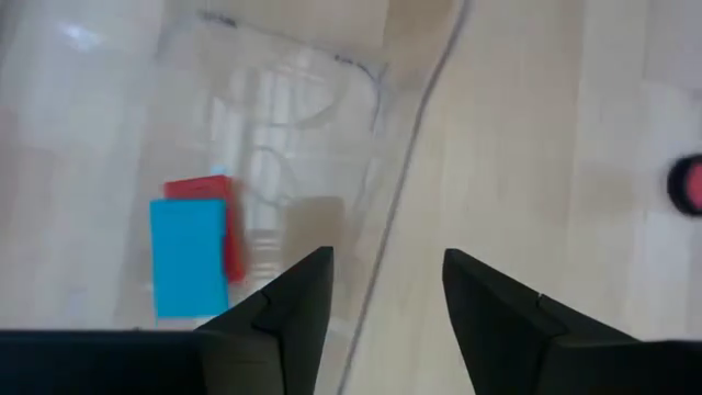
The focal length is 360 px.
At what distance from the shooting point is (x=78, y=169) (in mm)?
210

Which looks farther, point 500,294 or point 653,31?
point 653,31

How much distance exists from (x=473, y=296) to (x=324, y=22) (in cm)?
20.6

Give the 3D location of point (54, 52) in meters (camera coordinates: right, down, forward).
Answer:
(-0.181, -0.090, 0.212)

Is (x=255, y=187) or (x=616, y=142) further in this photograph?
(x=616, y=142)

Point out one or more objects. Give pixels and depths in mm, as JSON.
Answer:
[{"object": "light-blue block", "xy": [189, 256], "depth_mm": 179}, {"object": "red block", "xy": [199, 189], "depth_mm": 205}]

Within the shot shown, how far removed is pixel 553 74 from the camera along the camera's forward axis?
9.54 inches

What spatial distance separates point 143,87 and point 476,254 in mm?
235

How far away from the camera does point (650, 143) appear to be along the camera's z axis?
0.25 metres

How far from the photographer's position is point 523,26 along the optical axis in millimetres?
242

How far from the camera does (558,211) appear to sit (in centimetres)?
23.8

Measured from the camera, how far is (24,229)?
206mm

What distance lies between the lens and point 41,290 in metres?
0.20

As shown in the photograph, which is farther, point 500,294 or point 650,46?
point 650,46

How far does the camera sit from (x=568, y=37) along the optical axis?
245mm

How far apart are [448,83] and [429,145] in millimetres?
44

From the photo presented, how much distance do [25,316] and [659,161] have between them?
418 millimetres

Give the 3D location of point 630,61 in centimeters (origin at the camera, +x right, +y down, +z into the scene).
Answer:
(19.5, -9.8, 24.8)
